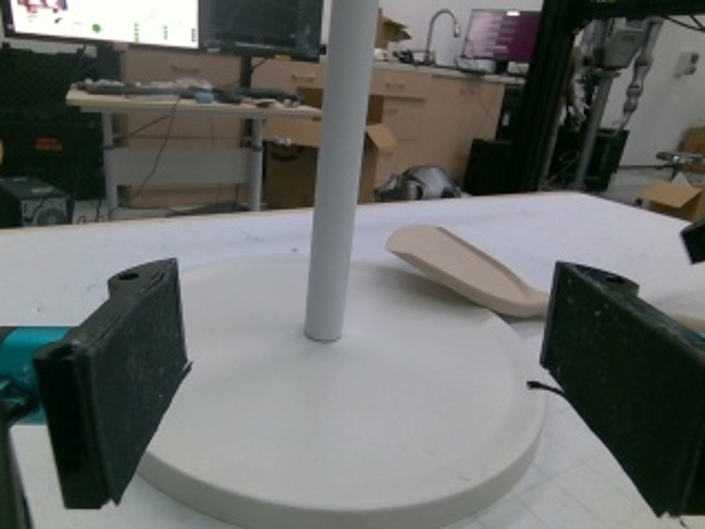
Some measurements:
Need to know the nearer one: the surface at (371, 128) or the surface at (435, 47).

The surface at (371, 128).

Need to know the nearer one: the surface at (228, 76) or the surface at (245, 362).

The surface at (245, 362).

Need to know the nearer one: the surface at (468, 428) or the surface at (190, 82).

The surface at (468, 428).

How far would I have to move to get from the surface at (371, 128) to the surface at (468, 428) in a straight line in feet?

7.6 ft.

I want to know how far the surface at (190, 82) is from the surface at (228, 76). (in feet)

1.9 ft.

